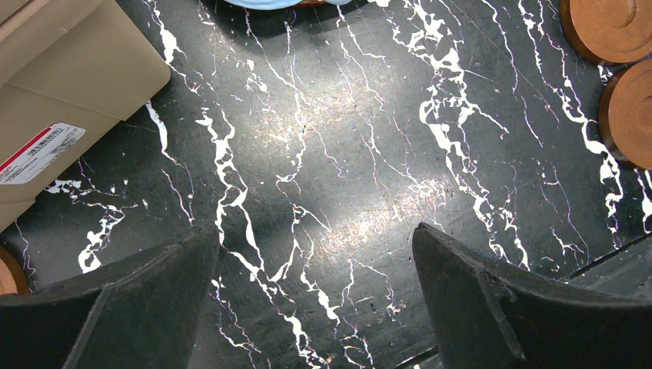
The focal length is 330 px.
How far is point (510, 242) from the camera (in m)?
0.320
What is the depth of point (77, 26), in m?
0.150
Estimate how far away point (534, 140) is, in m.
0.320
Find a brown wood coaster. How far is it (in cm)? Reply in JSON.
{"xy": [626, 101], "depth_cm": 32.1}
